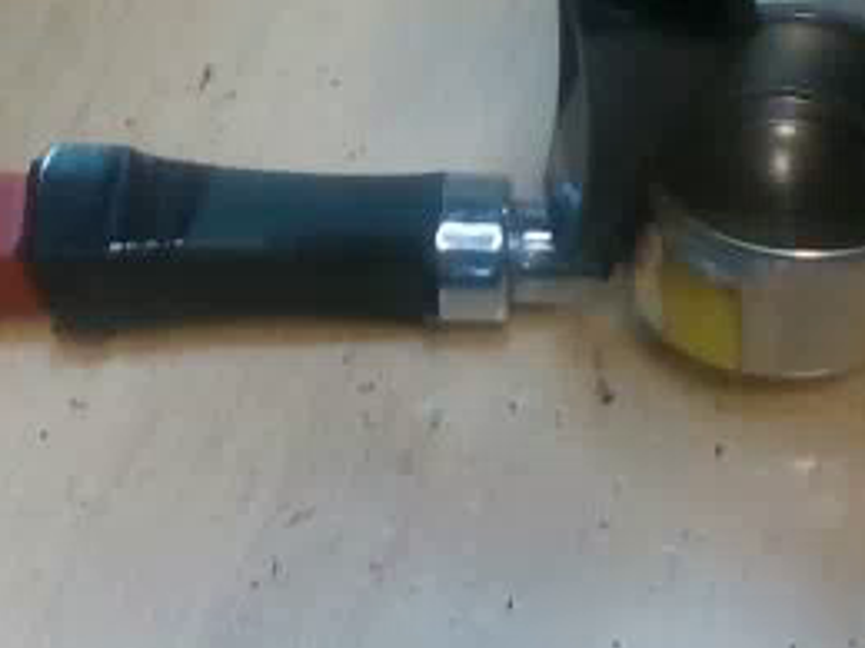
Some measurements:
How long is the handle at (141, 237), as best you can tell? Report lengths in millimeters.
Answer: 69 millimeters
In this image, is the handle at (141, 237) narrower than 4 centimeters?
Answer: yes
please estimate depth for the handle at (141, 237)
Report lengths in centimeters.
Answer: 33.8 centimeters
